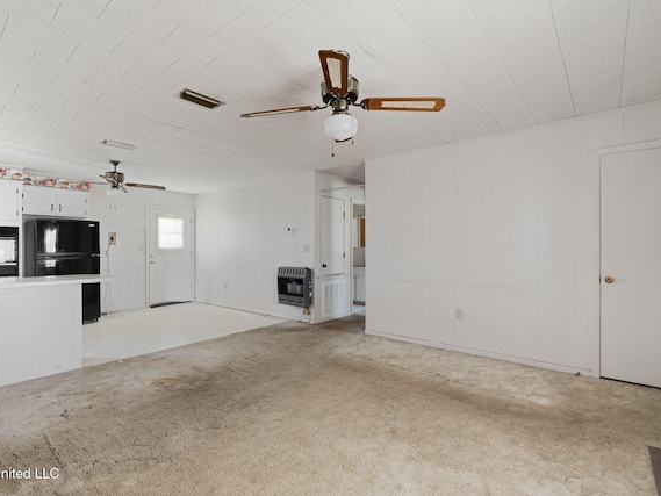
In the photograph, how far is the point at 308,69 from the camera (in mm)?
2423

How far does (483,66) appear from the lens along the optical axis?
244 cm

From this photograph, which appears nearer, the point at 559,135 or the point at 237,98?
the point at 237,98

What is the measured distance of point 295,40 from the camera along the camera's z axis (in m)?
2.09

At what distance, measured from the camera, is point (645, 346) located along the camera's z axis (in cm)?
312

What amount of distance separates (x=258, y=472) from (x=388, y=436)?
0.88m

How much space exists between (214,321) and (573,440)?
17.1 ft

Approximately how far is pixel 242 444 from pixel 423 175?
3.63m

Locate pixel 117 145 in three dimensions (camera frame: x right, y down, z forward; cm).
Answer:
(-262, -126, 420)

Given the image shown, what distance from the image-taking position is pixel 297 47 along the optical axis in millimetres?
2163

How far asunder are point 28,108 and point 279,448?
363 cm

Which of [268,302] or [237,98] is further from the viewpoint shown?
[268,302]

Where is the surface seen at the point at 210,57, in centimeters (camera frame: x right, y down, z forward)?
(-80, -128, 228)

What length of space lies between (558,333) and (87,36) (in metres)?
4.61

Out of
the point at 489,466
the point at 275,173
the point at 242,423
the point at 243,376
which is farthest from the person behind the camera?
the point at 275,173

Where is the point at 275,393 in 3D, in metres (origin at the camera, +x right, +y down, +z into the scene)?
(-0.48, 1.27, 2.99)

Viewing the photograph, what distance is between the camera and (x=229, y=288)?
7.29 meters

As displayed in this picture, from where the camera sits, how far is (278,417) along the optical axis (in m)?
2.56

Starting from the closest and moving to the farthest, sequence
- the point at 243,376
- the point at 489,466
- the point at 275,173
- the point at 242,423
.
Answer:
1. the point at 489,466
2. the point at 242,423
3. the point at 243,376
4. the point at 275,173

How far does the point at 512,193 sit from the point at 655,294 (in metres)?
1.54

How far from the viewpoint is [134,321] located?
19.5 ft

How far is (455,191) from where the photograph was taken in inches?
166
